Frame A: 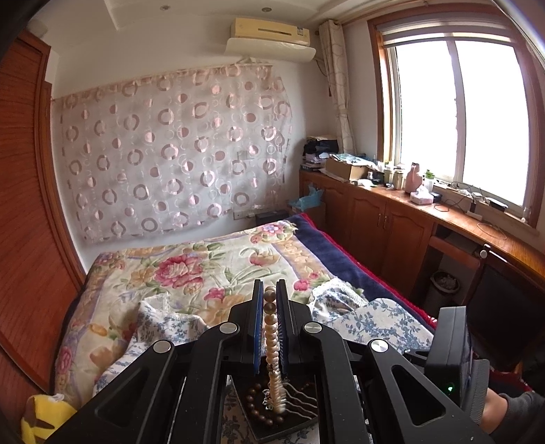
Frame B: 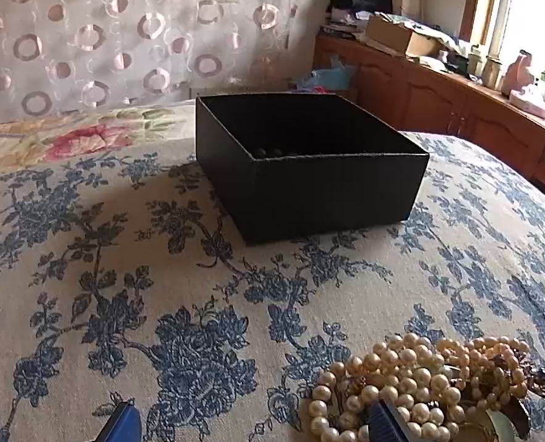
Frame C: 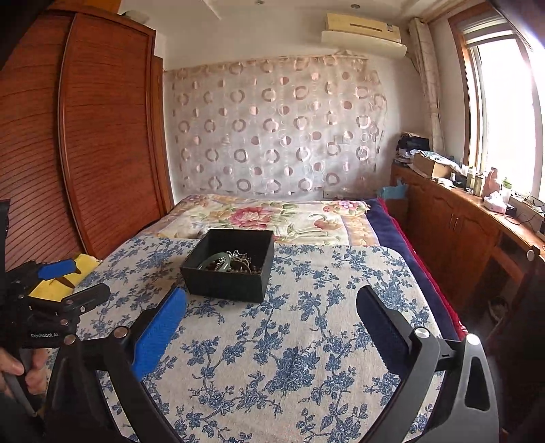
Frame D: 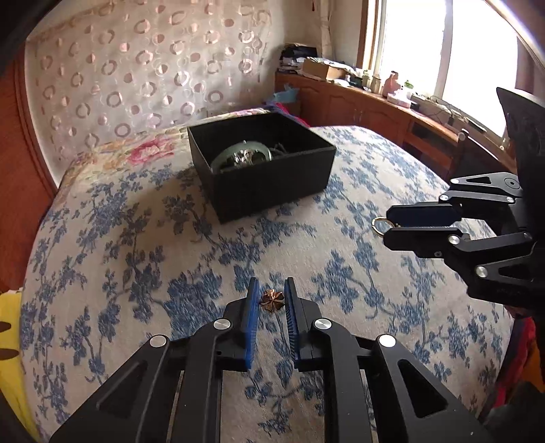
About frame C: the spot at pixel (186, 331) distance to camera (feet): 0.8
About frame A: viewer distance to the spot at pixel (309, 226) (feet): 4.7
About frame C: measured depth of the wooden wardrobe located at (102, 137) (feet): 2.4
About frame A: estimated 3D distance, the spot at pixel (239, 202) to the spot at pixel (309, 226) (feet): 3.0
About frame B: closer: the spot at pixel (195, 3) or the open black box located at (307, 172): open black box located at (307, 172)
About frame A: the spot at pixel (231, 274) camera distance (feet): 3.4
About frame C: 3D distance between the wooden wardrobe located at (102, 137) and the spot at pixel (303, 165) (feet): 5.9
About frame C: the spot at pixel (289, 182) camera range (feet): 7.1
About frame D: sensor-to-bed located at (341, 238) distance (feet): 0.6
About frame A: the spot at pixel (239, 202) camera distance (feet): 6.9
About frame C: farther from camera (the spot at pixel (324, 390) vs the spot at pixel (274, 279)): spot at pixel (274, 279)
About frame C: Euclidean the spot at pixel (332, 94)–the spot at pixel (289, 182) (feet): 3.4
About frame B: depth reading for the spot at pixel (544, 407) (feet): 0.5
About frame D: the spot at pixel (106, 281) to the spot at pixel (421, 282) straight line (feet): 1.0
